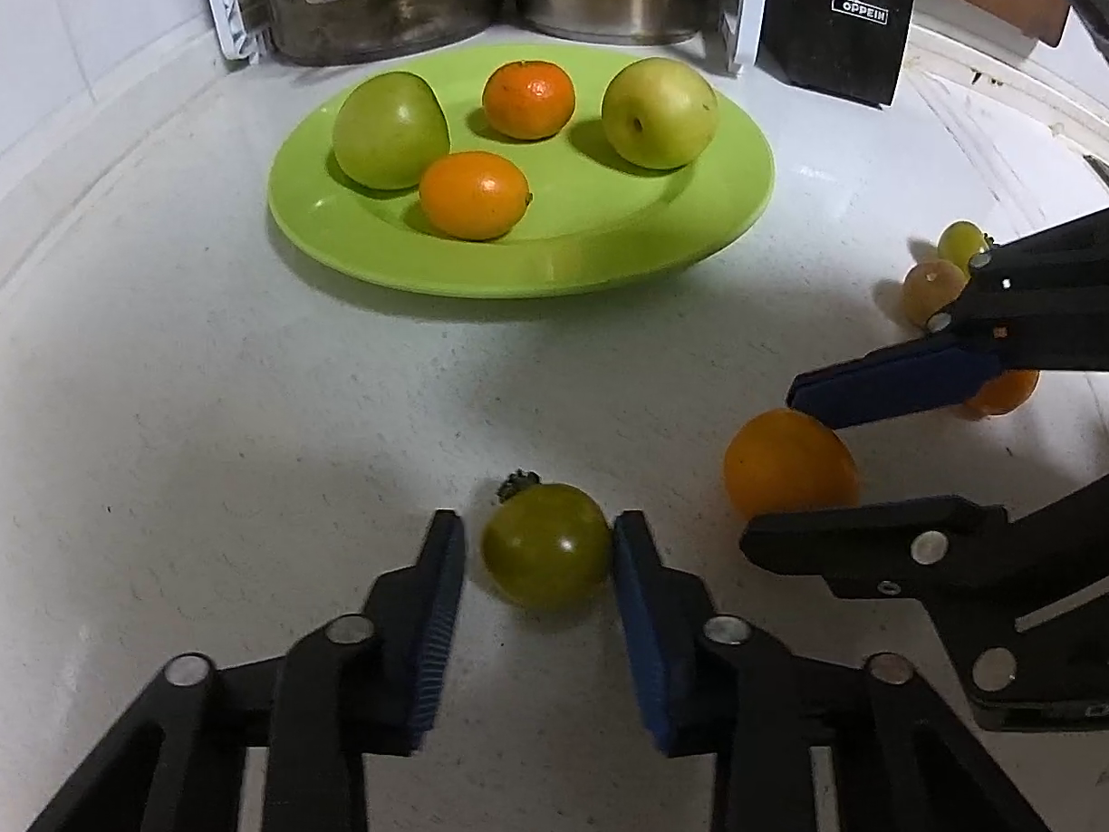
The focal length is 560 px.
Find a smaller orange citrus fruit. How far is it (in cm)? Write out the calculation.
Location: (472, 194)
Edges: (419, 196), (531, 196)
Apparent size = 531 - 419 = 112 px
True size ~ 3.9 cm
Depth = focal length * true size / apparent size = 560 * 3.9 / 112 = 19.5 cm
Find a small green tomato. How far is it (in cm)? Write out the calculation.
Location: (545, 543)
Edges: (483, 528), (608, 566)
Apparent size = sqrt((608 - 483)**2 + (566 - 528)**2) = 131 px
True size ~ 2.8 cm
Depth = focal length * true size / apparent size = 560 * 2.8 / 131 = 12.0 cm
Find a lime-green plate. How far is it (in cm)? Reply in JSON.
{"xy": [634, 231], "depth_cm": 18.8}
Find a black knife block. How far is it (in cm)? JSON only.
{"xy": [826, 49], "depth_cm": 28.8}
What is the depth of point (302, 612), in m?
0.123
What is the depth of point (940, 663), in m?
0.106
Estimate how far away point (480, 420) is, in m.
0.158
